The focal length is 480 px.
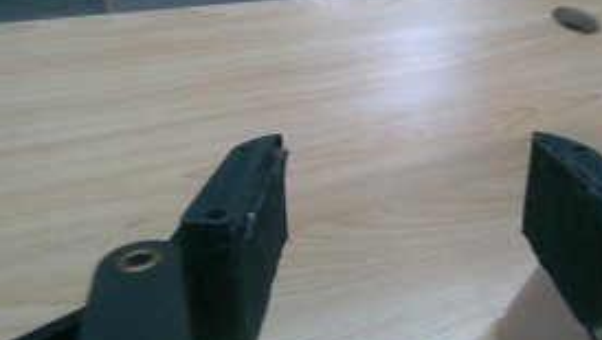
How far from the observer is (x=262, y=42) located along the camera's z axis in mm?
380

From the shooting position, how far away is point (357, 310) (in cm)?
23.9

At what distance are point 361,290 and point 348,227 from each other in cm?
3.9

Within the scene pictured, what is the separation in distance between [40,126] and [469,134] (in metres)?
0.276

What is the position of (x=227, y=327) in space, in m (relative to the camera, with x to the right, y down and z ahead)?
(-0.011, 0.024, 0.075)

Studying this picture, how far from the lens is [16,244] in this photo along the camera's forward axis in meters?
0.256

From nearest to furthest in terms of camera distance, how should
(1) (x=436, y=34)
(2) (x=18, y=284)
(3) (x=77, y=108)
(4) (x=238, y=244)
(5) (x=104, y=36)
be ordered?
(4) (x=238, y=244)
(2) (x=18, y=284)
(3) (x=77, y=108)
(5) (x=104, y=36)
(1) (x=436, y=34)

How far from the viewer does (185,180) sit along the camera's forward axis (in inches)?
11.30

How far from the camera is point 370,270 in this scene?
0.254m

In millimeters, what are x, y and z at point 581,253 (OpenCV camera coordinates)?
(47, 14, 75)

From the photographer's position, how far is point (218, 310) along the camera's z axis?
7.4 cm

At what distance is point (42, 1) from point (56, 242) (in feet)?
4.461

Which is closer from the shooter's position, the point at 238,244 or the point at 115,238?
the point at 238,244

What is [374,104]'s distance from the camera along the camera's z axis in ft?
1.114

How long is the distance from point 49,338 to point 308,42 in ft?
1.127

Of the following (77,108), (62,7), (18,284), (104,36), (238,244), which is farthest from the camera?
(62,7)

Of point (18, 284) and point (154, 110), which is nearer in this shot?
point (18, 284)

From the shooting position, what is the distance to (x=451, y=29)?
1.343 ft

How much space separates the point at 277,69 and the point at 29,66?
16.8cm

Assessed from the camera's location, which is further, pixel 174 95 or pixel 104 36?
pixel 104 36

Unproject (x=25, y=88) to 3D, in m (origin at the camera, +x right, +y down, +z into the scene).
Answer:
(-0.178, -0.054, 0.330)

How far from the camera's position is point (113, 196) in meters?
0.277

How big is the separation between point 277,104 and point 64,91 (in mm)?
139
